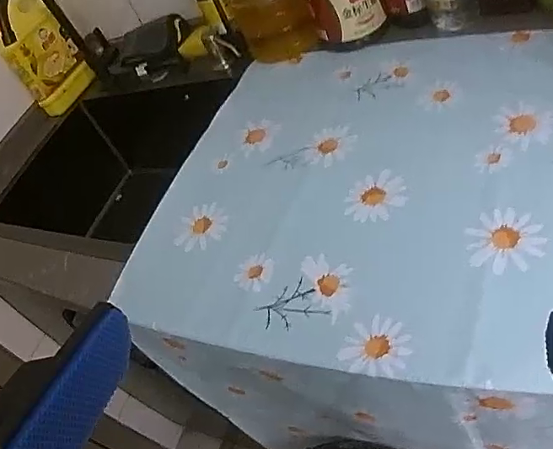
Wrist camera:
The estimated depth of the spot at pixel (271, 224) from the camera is 50 centimetres.
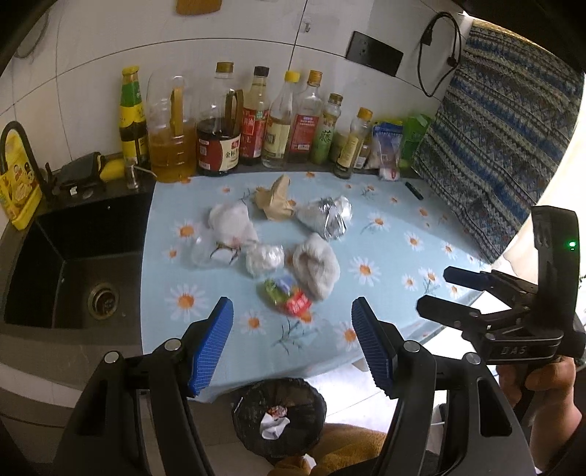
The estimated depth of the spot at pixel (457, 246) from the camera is 52 centimetres.
